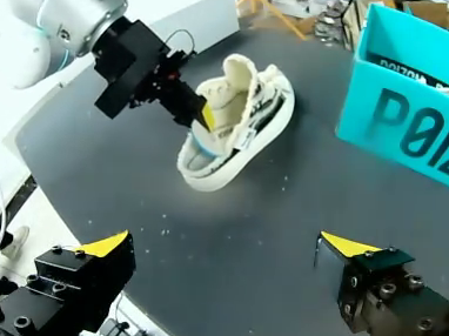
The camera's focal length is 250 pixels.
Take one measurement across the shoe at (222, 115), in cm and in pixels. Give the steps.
Actual span ≈ 13.4 cm
Edges: (196, 89), (259, 152)
Span in pixels = √((259 - 196)² + (152 - 89)²) = 89 px
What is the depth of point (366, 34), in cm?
34.7
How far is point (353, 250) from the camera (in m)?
0.09
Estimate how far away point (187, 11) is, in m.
0.52
